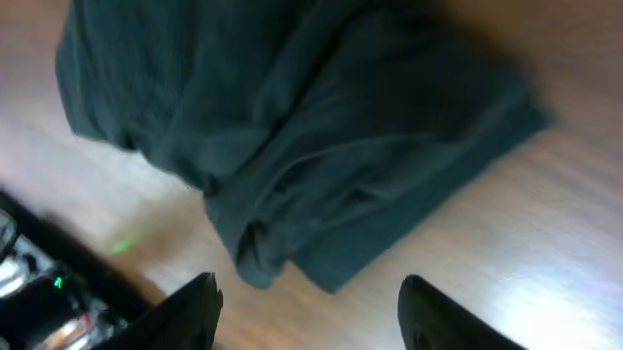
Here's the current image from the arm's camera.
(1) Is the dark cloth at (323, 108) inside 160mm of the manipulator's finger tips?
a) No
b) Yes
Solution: b
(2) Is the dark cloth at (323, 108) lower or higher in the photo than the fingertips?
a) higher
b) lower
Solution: a
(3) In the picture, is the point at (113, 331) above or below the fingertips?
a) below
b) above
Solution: a
